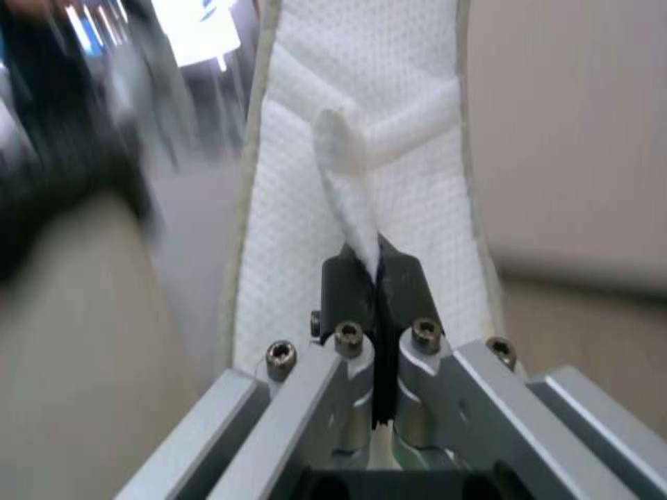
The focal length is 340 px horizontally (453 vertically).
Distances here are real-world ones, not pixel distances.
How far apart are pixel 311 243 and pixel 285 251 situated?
1.2 centimetres

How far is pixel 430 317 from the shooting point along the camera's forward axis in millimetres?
97

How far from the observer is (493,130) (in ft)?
2.70

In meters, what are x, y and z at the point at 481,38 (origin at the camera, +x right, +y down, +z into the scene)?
(0.367, -0.395, 0.839)

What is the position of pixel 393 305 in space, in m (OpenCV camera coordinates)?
(0.018, 0.012, 0.099)

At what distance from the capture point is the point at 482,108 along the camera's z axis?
0.86 meters

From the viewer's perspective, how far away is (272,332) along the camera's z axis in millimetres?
148

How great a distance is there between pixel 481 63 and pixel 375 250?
885mm

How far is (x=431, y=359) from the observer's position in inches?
3.38

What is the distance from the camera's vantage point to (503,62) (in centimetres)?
80.3

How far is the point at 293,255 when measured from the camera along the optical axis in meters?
0.15

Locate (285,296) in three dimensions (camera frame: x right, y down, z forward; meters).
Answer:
(-0.021, 0.015, 0.151)

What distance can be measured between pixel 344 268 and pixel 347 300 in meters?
0.01

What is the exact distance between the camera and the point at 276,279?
0.15 metres

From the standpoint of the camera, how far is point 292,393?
0.230 ft
